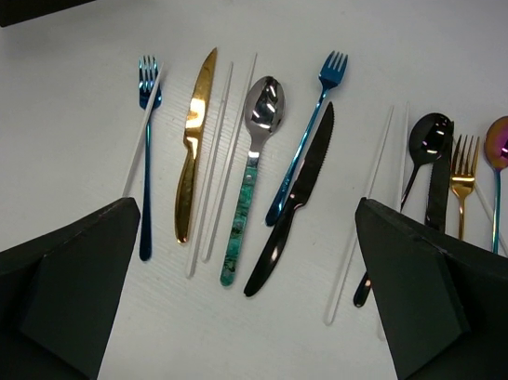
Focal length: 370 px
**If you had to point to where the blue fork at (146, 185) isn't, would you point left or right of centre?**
right

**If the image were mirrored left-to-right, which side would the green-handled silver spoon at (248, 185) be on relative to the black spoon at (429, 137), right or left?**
right

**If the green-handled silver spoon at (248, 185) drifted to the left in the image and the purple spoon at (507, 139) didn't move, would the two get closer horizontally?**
no

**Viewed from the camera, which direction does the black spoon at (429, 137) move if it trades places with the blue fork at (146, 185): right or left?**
left

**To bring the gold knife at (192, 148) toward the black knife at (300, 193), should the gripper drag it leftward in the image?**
no

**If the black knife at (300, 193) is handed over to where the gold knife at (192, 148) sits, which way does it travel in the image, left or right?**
left

